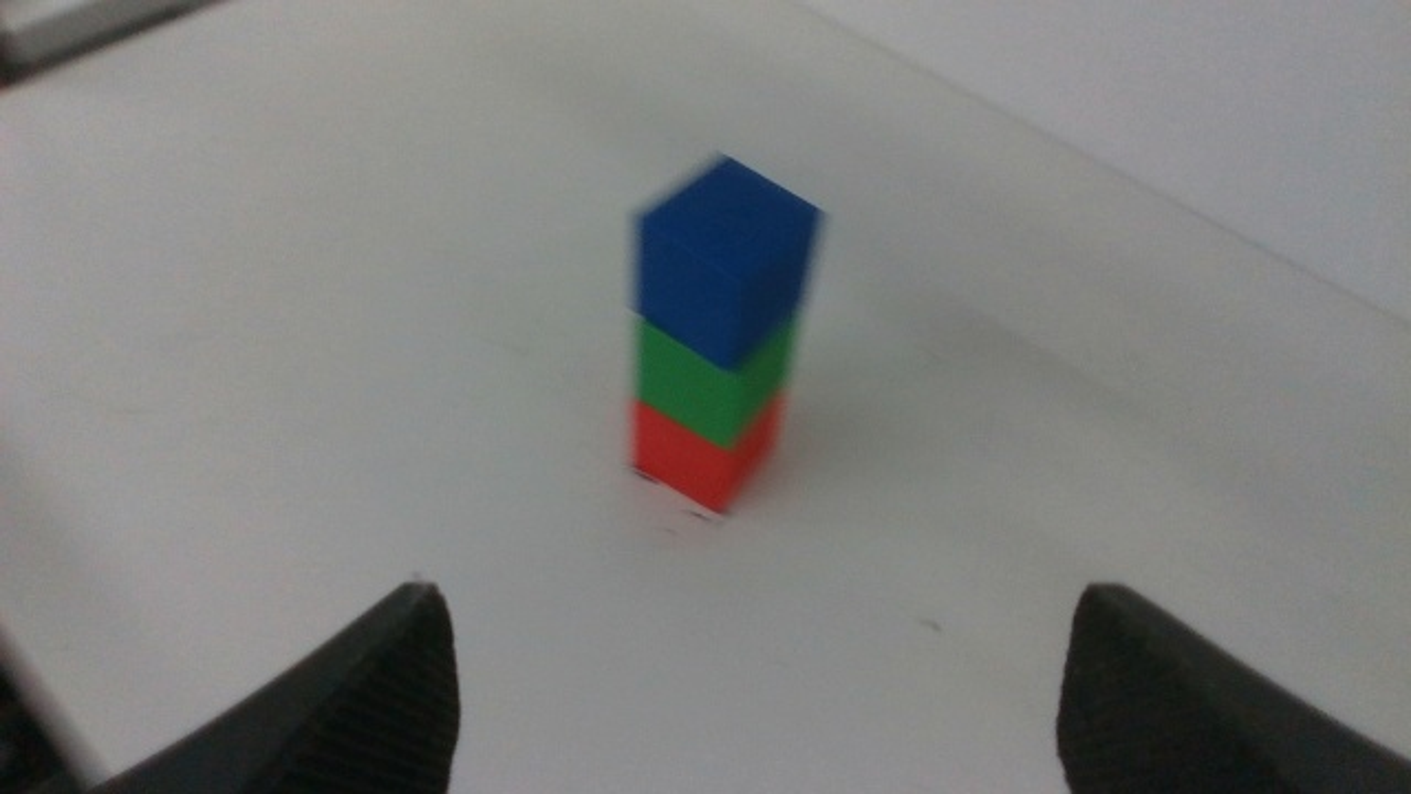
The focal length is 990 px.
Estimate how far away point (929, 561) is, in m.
0.46
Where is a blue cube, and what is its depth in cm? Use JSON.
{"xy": [728, 232], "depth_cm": 35.8}
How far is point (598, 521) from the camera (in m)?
0.45
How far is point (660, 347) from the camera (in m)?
0.39
